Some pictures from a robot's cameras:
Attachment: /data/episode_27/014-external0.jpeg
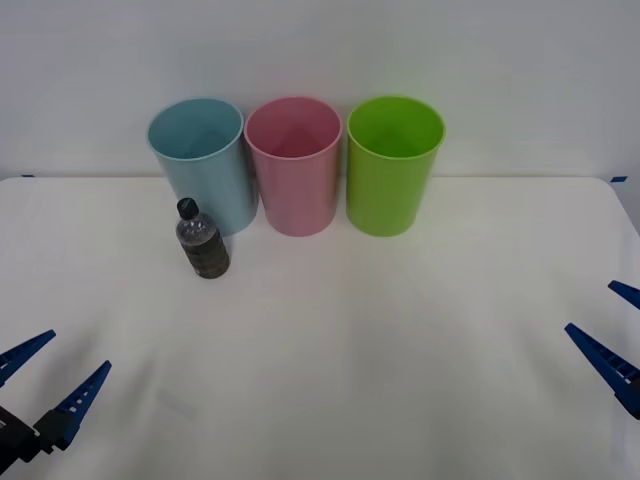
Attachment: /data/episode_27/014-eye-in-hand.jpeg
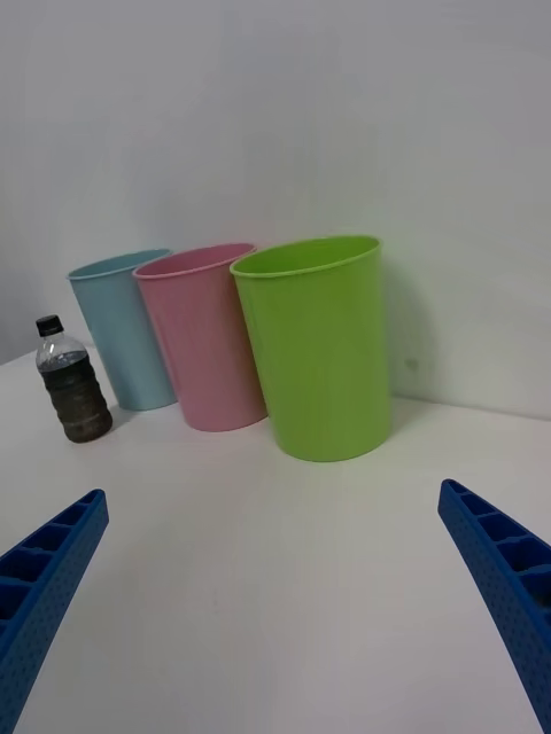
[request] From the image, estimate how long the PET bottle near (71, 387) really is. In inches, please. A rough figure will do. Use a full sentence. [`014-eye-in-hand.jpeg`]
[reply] From one end to the other, the PET bottle near (71, 387) is roughly 7 in.
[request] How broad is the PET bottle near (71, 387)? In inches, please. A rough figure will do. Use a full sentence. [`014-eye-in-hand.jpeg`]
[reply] The width across the PET bottle near (71, 387) works out to 3 in.
